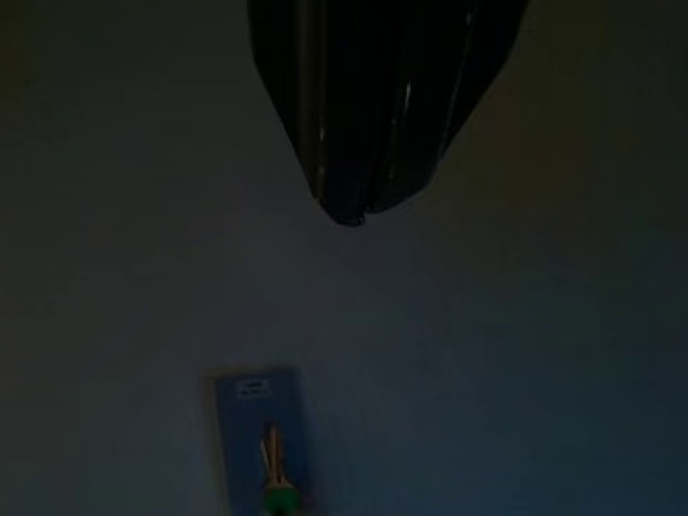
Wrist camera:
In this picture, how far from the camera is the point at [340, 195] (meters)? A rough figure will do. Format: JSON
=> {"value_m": 0.09}
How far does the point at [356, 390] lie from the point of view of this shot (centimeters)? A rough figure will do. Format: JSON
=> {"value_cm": 44}
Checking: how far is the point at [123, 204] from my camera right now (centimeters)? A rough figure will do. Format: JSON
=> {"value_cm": 47}
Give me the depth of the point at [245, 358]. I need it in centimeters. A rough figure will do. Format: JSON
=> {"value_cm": 44}
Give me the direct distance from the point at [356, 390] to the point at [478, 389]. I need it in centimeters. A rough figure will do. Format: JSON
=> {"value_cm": 8}
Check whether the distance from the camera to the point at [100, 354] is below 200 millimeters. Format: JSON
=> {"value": false}
